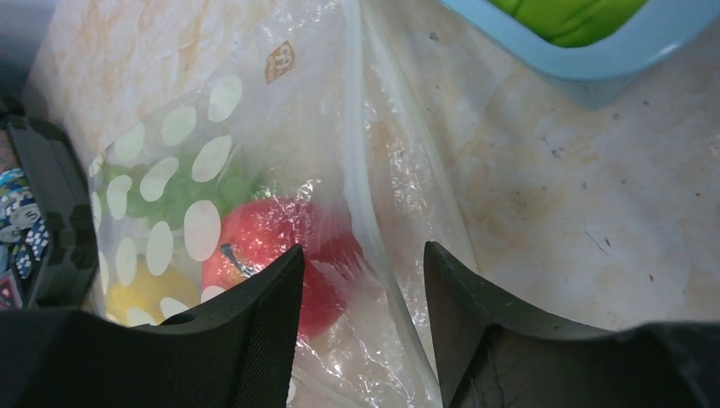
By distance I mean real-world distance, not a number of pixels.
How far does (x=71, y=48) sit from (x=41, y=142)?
0.123 metres

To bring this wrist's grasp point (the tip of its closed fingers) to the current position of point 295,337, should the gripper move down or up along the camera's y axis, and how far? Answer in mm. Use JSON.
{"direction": "down", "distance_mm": 27}

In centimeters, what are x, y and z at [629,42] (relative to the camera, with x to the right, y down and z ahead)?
(5.2, -3.2, 7.1)

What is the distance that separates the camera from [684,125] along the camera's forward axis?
0.433 ft

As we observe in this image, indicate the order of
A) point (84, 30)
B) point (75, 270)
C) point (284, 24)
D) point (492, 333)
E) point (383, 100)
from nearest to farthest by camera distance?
point (492, 333), point (383, 100), point (284, 24), point (75, 270), point (84, 30)

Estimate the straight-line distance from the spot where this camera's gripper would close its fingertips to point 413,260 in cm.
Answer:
5.1

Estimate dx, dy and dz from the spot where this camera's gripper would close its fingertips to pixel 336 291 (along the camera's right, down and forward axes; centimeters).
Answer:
(-1.4, 2.1, 2.3)

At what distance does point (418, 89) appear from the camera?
19.0cm

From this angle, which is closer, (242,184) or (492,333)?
(492,333)

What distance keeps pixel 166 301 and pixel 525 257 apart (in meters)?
0.181

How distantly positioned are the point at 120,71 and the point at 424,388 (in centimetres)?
40.9

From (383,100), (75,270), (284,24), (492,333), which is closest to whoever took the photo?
(492,333)

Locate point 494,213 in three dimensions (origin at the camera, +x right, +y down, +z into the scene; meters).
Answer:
(0.059, 0.004, 0.169)

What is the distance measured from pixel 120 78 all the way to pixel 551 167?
16.22 inches

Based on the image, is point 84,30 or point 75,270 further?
point 84,30

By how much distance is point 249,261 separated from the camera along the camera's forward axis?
160 millimetres

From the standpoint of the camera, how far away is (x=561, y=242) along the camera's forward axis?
0.154 meters

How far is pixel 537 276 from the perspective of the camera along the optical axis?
160 mm

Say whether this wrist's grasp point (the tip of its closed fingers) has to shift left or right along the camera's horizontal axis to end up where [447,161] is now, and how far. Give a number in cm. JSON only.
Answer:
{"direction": "right", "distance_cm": 4.0}

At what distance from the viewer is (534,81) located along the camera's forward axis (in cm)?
15.9

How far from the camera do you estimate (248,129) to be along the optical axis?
7.68 inches

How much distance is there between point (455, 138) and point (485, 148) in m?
0.016

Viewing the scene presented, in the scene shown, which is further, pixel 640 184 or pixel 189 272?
pixel 189 272

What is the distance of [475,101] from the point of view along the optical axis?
173 mm

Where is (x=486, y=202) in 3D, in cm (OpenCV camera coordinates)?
(5.6, -0.1, 17.1)

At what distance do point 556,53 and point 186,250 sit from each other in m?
0.174

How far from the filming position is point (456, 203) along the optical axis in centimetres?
17.9
